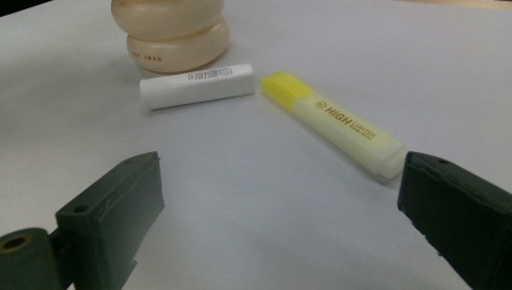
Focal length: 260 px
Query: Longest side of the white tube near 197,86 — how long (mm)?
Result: 87
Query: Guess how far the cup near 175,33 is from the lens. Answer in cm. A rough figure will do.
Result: 22
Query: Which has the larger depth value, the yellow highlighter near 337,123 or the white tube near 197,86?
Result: white tube
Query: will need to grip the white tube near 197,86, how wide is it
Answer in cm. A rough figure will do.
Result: 2
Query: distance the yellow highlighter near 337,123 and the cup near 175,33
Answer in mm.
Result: 154
